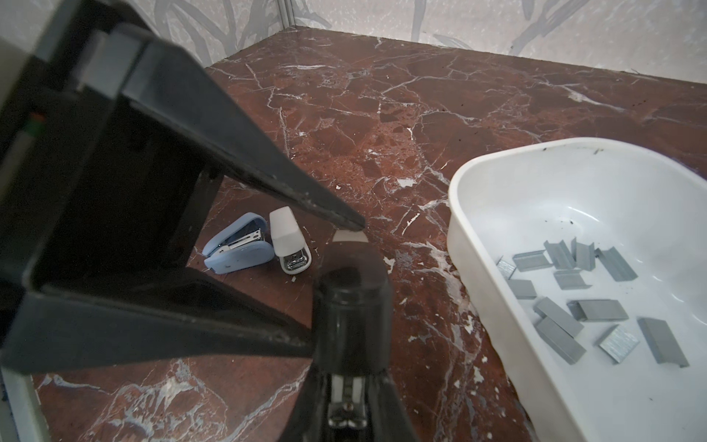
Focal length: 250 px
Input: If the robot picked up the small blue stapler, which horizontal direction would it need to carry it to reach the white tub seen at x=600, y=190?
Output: Right.
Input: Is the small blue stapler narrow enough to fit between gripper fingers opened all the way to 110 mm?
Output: Yes.
